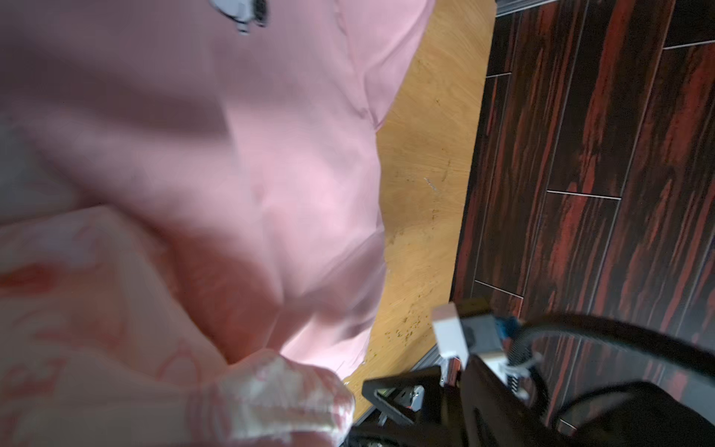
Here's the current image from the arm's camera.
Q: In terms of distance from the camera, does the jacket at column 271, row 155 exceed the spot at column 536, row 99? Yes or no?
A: No.
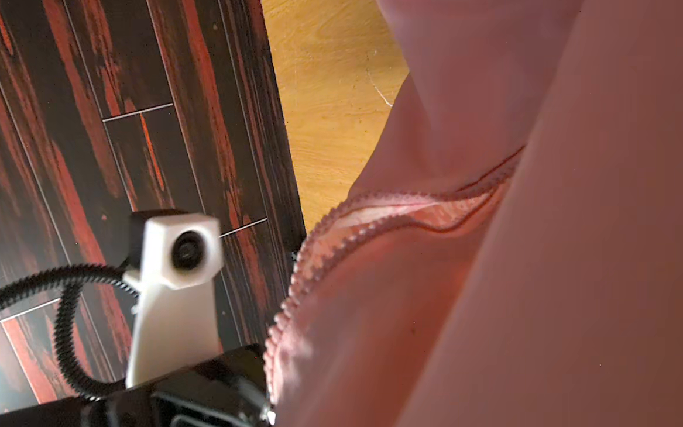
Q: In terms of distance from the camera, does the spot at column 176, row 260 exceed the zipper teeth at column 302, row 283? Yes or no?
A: Yes.
